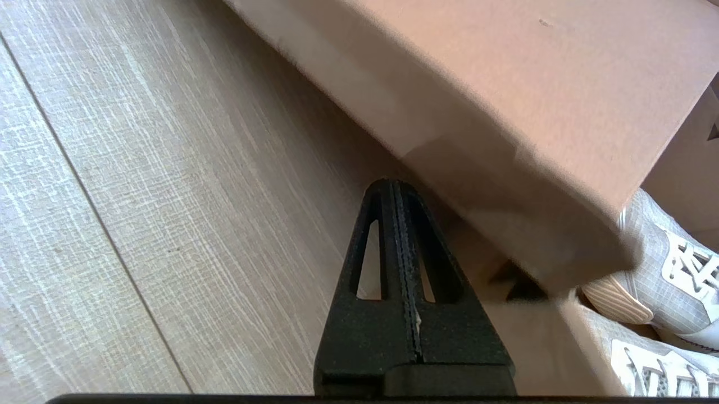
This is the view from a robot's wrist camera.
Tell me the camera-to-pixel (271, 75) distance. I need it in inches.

8.0in

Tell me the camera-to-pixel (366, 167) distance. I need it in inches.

8.7in

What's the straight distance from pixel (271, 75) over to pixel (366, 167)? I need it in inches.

3.0in

